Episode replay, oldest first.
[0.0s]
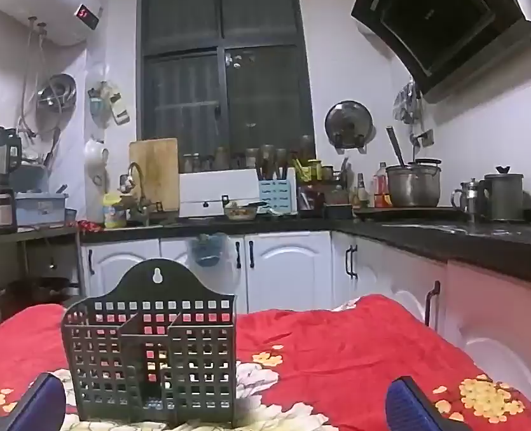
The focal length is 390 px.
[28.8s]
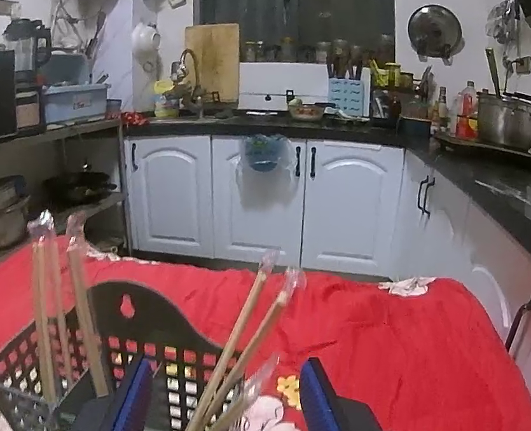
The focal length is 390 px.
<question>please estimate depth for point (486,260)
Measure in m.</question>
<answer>0.63</answer>
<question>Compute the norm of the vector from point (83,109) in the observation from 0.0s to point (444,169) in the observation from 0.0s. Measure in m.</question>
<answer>2.02</answer>
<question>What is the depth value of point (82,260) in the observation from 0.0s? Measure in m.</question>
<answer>1.82</answer>
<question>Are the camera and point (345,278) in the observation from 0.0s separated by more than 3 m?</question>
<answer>No</answer>
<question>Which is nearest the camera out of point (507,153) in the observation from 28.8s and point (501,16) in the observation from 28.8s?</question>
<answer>point (507,153) in the observation from 28.8s</answer>
